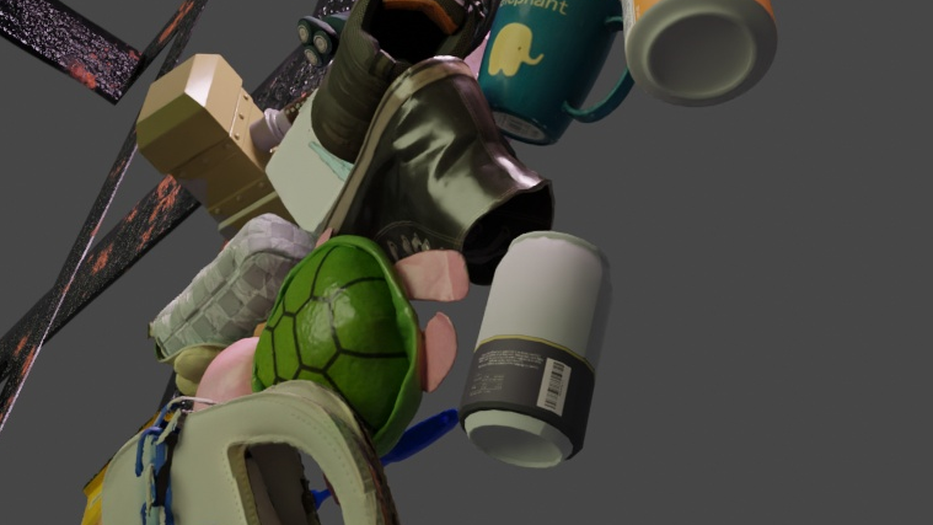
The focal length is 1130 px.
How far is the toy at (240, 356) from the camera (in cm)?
71.1
